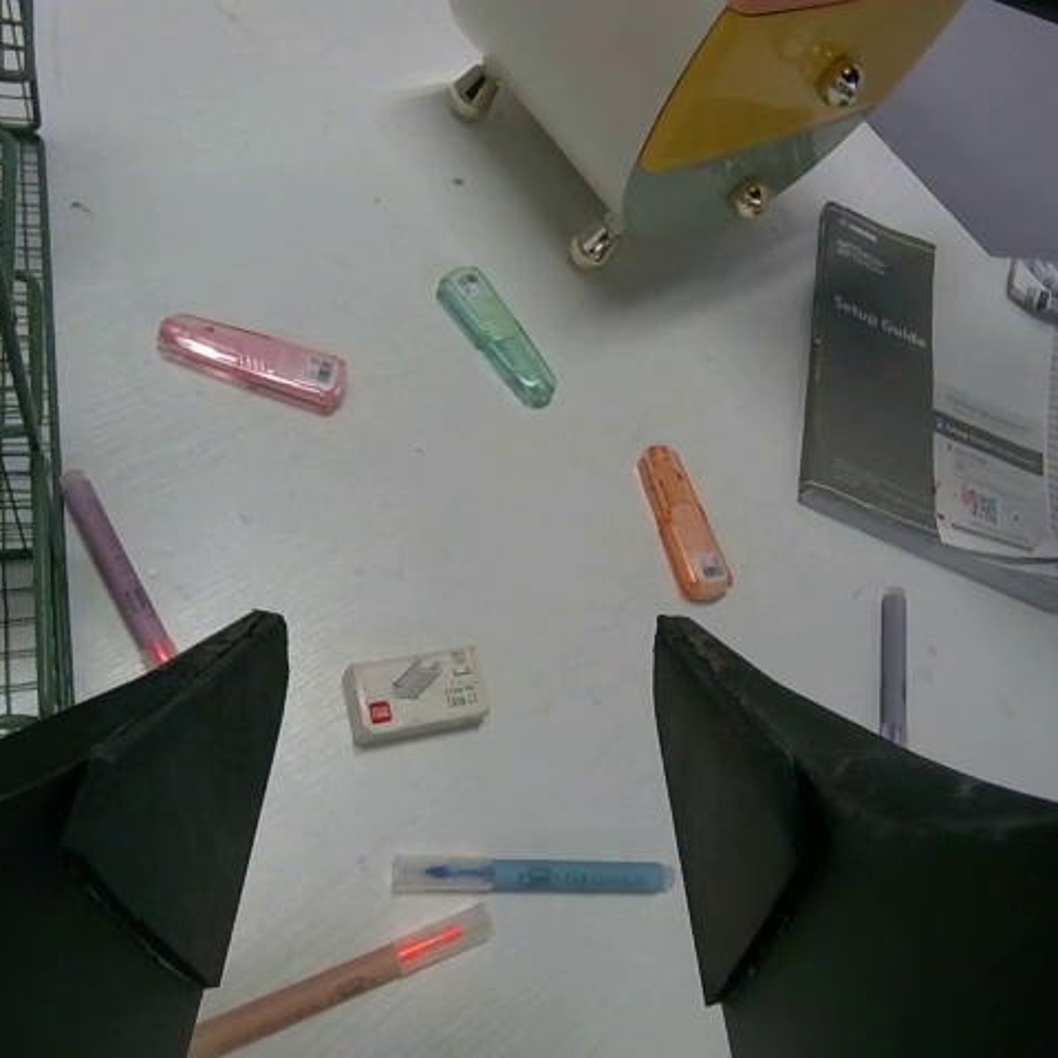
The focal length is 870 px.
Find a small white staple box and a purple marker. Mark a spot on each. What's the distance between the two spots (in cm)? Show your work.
Small white staple box: pixel (413, 695), depth: about 35.0 cm
Purple marker: pixel (104, 545), depth: about 34.1 cm
Gap across the image: about 13.6 cm
Depth gap = 35.0 - 34.1 = 0.9 cm
Total distance = sqrt(gap across the image^2 + depth gap^2) = sqrt(13.6^2 + 0.9^2) = 13.6 cm
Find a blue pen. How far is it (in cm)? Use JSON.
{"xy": [413, 871], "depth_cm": 33.4}
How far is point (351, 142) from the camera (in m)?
0.488
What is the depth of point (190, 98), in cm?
46.2
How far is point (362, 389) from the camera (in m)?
0.421
